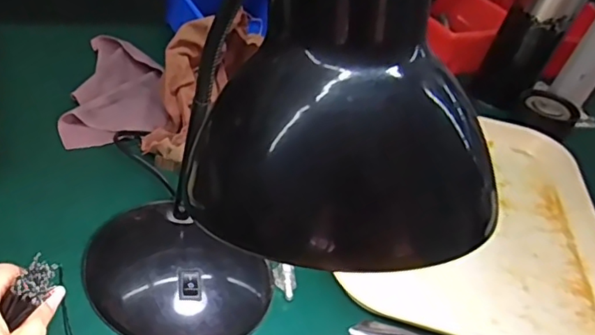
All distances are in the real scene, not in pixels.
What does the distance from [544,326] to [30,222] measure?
399 mm

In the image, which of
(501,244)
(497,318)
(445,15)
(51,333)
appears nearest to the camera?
(51,333)

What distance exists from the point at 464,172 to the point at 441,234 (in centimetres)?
2.3

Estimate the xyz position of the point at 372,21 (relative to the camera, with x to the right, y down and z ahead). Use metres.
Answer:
(0.022, -0.046, 0.187)

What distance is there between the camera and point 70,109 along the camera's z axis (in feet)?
1.666

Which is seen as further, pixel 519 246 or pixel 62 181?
pixel 519 246

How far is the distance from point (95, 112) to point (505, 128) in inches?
17.00

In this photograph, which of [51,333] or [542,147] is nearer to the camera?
[51,333]

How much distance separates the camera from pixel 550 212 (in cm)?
57.7

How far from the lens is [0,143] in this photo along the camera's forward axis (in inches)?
17.48

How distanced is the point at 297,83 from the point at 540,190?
48.2 cm

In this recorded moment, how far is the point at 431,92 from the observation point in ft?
0.654

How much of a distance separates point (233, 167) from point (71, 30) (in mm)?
540

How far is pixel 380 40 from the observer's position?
0.621 ft

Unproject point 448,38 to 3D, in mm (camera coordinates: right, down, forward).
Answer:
(171, -153, 721)

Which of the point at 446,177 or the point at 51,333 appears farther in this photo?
the point at 51,333

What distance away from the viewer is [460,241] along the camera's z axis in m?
0.203

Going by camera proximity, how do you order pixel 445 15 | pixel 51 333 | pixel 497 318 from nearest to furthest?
pixel 51 333 < pixel 497 318 < pixel 445 15

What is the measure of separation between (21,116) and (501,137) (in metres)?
0.496

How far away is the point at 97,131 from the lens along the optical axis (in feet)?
1.638

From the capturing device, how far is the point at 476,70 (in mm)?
742

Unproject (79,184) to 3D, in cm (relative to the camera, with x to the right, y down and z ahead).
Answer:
(-18.7, 1.4, 45.1)

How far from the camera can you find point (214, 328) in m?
0.358
